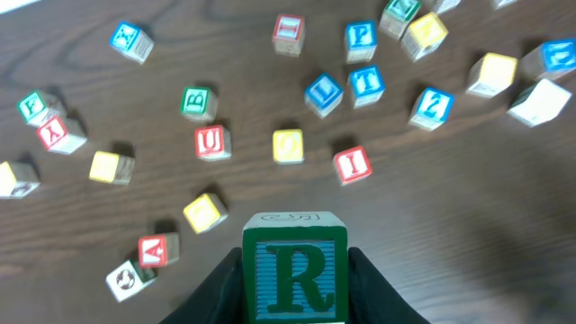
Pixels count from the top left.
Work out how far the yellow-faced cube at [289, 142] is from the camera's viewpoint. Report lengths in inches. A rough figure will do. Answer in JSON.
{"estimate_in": 12}

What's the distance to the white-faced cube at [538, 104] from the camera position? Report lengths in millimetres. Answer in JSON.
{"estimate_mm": 286}

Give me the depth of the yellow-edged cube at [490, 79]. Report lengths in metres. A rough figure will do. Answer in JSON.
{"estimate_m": 0.29}

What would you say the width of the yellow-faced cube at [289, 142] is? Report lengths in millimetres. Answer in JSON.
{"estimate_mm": 31}

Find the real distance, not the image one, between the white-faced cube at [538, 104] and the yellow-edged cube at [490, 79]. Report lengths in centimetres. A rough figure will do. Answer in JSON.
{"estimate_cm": 5}

